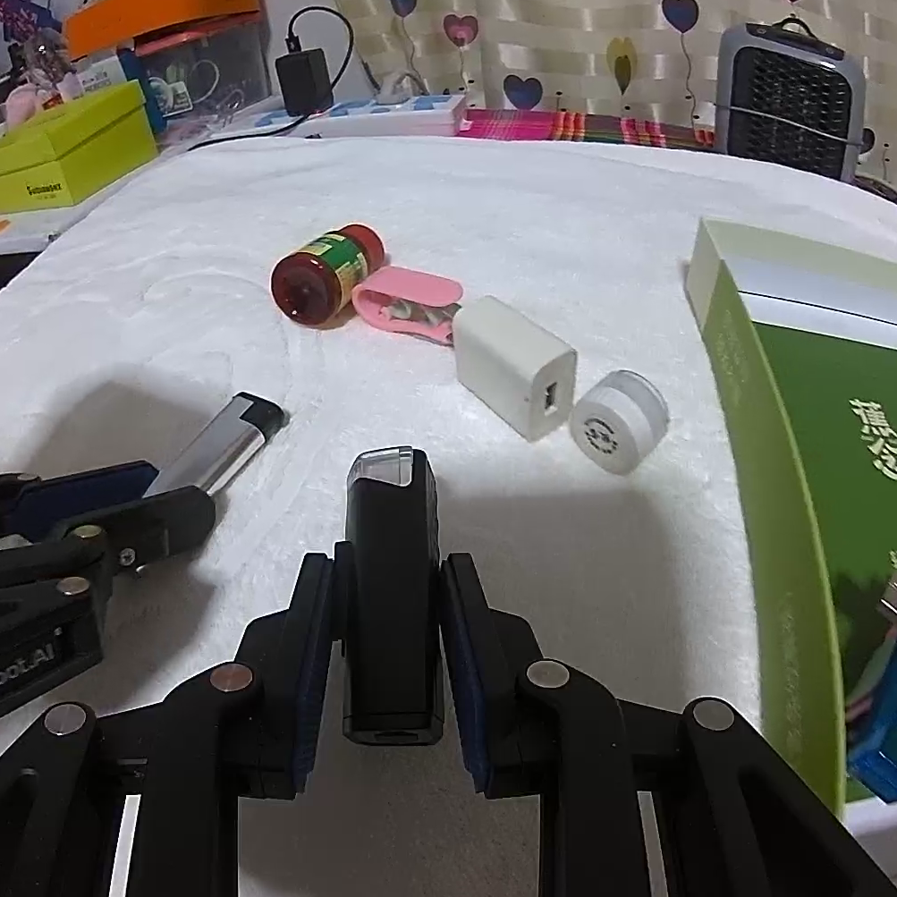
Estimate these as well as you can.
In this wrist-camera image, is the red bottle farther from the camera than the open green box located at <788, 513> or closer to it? farther
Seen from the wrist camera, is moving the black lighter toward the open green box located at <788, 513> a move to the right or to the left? right
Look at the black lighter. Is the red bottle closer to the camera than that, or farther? farther
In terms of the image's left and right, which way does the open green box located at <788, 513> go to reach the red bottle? left
